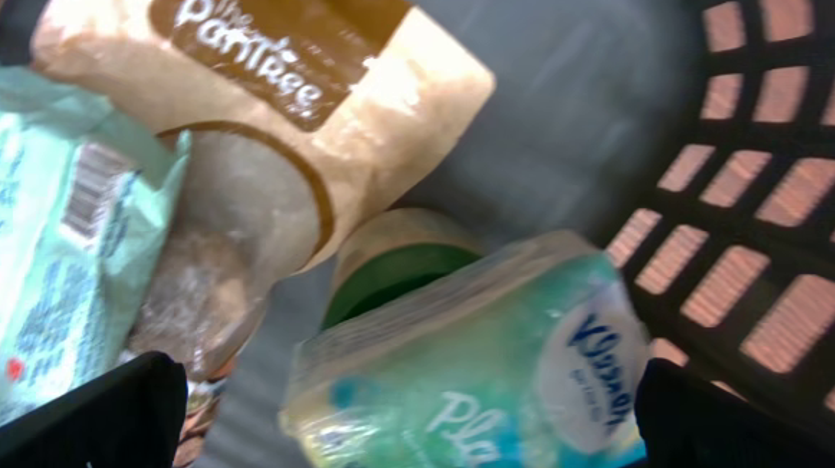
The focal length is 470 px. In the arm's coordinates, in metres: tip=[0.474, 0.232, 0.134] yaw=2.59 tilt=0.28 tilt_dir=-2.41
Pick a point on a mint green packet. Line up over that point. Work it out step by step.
Mint green packet: pixel (476, 378)
Going straight down, the gripper lands at: (400, 380)
Error right in the picture ≈ 0.014 m
Error up in the picture ≈ 0.002 m
Picture right, in the arm's axes = (cos(yaw), sin(yaw)) = (cos(2.59), sin(2.59)) = (-0.852, 0.524)
Picture up, in the arm's axes = (-sin(yaw), cos(yaw)) = (-0.524, -0.852)
Move = error right * picture right + error up * picture up = 0.014 * (-0.852, 0.524) + 0.002 * (-0.524, -0.852) = (-0.013, 0.006) m
Goal = tip + move = (0.474, 0.232) + (-0.013, 0.006) = (0.461, 0.238) m
Length of the move = sqrt((-0.013)^2 + 0.006^2) = 0.014 m
Lined up before moving (within 0.02 m)? 0.014 < 0.02, so yes
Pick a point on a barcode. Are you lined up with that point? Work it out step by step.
Barcode: pixel (102, 165)
Going straight down, the gripper lands at: (400, 380)
Error right in the picture ≈ -0.079 m
Error up in the picture ≈ 0.039 m
Picture right, in the arm's axes = (cos(yaw), sin(yaw)) = (cos(2.59), sin(2.59)) = (-0.852, 0.524)
Picture up, in the arm's axes = (-sin(yaw), cos(yaw)) = (-0.524, -0.852)
Move = error right * picture right + error up * picture up = -0.079 * (-0.852, 0.524) + 0.039 * (-0.524, -0.852) = (0.047, -0.075) m
Goal = tip + move = (0.474, 0.232) + (0.047, -0.075) = (0.521, 0.157) m
Length of the move = sqrt(0.047^2 + (-0.075)^2) = 0.089 m
Lined up (within 0.02 m)? 0.089 >= 0.02, so no
